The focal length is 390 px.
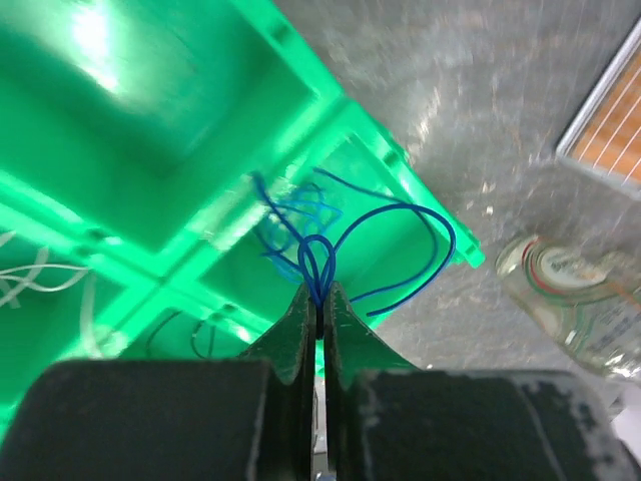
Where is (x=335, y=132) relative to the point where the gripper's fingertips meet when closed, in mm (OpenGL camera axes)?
(6, 65, -15)

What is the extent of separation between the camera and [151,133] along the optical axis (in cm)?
21.7

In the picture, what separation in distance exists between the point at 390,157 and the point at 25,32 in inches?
6.97

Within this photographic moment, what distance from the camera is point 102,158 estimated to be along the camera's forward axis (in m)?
0.203

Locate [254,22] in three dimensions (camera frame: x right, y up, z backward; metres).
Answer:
(-0.025, 0.076, -0.135)

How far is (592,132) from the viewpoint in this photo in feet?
0.973

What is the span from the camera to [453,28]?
0.774ft

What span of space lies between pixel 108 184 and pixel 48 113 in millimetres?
49

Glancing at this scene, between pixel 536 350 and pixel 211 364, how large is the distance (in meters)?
0.554

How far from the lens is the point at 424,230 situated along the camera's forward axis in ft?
0.987

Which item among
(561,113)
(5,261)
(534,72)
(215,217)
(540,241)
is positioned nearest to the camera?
(215,217)

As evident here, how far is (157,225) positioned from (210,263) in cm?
3.4

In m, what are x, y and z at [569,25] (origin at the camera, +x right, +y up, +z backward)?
(0.160, 0.143, -0.257)

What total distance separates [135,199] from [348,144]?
13.2 centimetres

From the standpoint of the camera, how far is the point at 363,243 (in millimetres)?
309

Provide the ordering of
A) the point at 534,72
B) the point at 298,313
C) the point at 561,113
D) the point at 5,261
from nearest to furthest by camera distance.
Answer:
the point at 298,313, the point at 5,261, the point at 534,72, the point at 561,113

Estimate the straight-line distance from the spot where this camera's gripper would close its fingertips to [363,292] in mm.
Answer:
170

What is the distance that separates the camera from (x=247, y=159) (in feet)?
0.539

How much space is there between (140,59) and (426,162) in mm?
192

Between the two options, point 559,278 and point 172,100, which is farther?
point 559,278

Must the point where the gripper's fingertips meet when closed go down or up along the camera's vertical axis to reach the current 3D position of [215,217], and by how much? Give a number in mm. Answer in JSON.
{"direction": "up", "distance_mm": 30}

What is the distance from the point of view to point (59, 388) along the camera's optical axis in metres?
0.032

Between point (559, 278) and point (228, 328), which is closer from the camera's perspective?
point (228, 328)

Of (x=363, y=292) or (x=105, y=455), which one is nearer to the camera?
(x=105, y=455)

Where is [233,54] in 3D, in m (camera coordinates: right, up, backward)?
(-0.050, 0.100, -0.209)

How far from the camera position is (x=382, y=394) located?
32 mm

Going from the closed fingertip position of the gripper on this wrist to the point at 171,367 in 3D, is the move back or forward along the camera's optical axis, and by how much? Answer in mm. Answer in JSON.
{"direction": "back", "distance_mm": 115}
